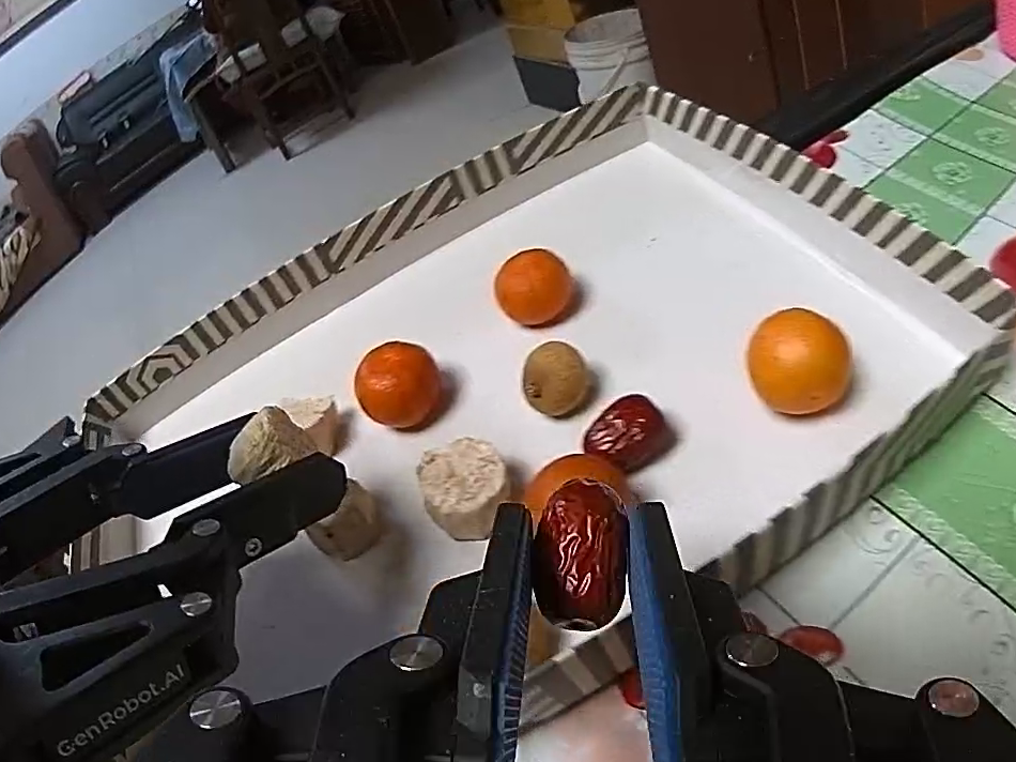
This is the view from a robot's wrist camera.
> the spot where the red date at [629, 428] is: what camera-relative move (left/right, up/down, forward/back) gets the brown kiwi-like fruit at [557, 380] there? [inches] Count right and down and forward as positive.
[0.9, 0.6, -0.8]
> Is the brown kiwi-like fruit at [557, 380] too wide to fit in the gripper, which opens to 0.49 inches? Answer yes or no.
yes
